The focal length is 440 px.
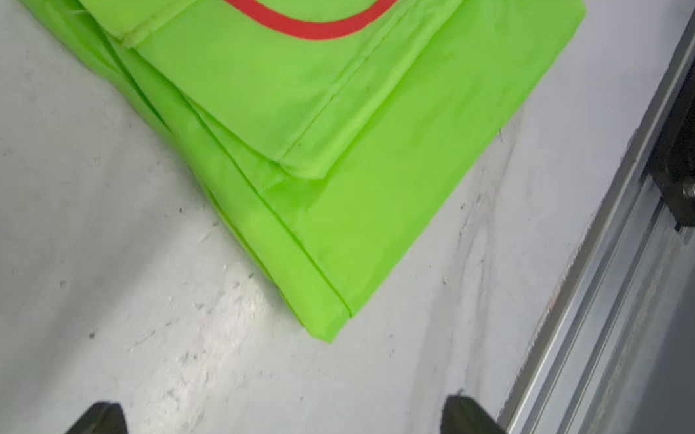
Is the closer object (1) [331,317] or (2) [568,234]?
(1) [331,317]

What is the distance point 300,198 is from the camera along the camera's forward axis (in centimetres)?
16.8

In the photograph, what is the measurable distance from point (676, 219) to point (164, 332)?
0.379 m

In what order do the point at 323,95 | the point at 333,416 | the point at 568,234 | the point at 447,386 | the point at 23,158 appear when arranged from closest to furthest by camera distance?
the point at 23,158 < the point at 323,95 < the point at 333,416 < the point at 447,386 < the point at 568,234

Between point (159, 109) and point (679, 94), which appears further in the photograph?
point (679, 94)

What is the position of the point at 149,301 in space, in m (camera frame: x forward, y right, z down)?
(0.150, -0.070, 0.028)

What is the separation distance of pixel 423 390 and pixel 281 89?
0.520 ft

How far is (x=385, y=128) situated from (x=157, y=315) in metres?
0.114

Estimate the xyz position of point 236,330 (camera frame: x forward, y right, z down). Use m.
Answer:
(0.173, -0.044, 0.041)

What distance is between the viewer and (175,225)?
15.3 cm

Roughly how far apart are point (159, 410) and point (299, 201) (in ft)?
0.286

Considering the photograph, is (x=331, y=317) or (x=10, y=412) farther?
(x=331, y=317)

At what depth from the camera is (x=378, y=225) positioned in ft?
0.632

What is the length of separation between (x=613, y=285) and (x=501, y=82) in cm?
17.8

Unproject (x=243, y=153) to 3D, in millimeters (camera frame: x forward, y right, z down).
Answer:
(151, -37, -21)

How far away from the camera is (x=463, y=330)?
0.829ft

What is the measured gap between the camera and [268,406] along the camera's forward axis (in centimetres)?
18.5

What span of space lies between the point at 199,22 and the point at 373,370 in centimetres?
16.2

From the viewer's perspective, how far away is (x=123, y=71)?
129 mm

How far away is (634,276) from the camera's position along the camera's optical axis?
35.2cm

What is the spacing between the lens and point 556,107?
0.941 feet

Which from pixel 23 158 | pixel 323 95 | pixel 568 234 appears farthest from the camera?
pixel 568 234

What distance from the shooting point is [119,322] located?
5.68 inches
